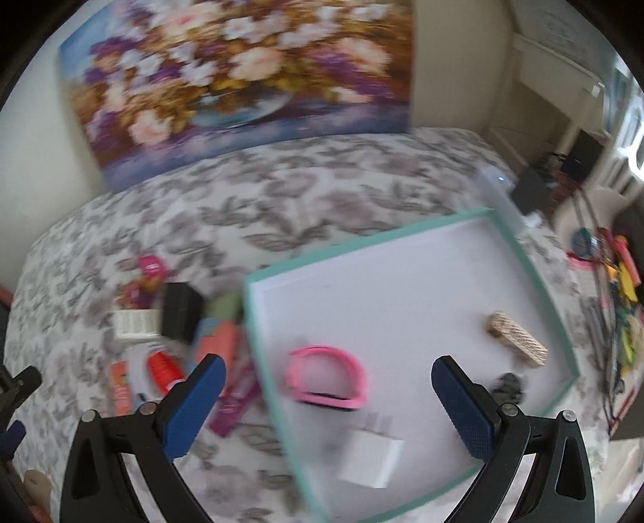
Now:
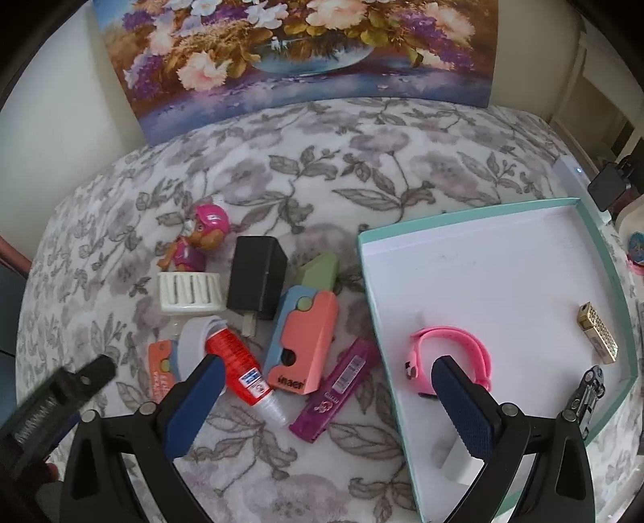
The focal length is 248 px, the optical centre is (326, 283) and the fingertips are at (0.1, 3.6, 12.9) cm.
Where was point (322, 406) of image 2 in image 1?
[230, 409]
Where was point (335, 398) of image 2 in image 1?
[239, 403]
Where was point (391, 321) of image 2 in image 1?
[278, 343]
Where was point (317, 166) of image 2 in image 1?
[234, 215]
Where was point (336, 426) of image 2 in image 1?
[242, 426]
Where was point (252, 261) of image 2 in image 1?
[174, 302]
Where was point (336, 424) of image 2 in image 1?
[241, 424]
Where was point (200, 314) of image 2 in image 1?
[146, 341]
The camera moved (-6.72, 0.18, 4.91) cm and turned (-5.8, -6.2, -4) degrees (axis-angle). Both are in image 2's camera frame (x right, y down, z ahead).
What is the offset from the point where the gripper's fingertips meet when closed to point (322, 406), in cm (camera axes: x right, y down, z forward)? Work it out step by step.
Same point in image 1: (230, 409)
Lens distortion: too large to triangulate
Depth by eye ≈ 14.7 cm
Right of the camera ≈ -0.3 cm
Down from the camera ≈ 8.0 cm
Offset = (right, down, depth) - fingertips = (-0.3, 8.0, 14.7) - (0.1, 3.6, 12.9) = (-0.4, 4.4, 1.8) cm
Is that point where the fingertips would close? no
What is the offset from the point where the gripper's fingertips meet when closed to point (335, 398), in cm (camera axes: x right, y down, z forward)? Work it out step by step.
Same point in image 1: (239, 403)
Lens distortion: too large to triangulate
Depth by eye ≈ 14.9 cm
Right of the camera ≈ 0.6 cm
Down from the camera ≈ 7.5 cm
Offset = (right, down, depth) - fingertips = (0.6, 7.5, 14.9) - (0.1, 3.6, 12.9) = (0.5, 3.9, 2.0) cm
Is that point where the fingertips would close? no
